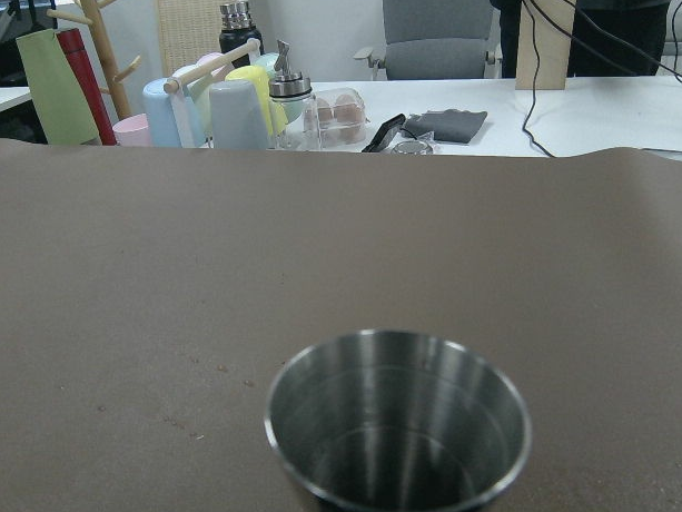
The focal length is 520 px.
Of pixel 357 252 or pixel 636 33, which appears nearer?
pixel 357 252

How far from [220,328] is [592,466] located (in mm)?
222

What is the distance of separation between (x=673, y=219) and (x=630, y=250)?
0.197 feet

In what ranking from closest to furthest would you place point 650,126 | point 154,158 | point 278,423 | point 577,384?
point 278,423, point 577,384, point 154,158, point 650,126

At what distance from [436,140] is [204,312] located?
0.61m

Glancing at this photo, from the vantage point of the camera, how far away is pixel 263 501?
230mm

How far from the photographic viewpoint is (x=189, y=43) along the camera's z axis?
2326mm

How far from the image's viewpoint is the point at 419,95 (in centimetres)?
108.9

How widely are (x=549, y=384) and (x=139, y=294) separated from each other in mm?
280

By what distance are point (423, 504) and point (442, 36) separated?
220.5cm

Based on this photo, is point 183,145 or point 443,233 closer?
point 443,233

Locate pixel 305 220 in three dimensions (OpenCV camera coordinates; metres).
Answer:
(-0.031, -0.030, 0.446)

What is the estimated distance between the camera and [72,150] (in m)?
0.67

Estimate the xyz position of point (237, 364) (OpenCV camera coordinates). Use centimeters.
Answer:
(-6.1, 6.4, 30.5)

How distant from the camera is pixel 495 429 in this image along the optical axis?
6.93 inches

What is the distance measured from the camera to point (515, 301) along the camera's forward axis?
330 millimetres

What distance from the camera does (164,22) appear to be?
2.31 m

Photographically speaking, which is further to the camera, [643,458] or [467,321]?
[467,321]

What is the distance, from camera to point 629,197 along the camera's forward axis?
1.394 feet

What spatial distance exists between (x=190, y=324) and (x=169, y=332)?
0.046ft

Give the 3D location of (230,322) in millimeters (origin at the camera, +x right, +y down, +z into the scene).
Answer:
(-72, 44, 339)

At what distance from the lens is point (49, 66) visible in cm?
69.8

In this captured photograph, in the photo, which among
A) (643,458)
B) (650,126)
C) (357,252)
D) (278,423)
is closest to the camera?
(278,423)
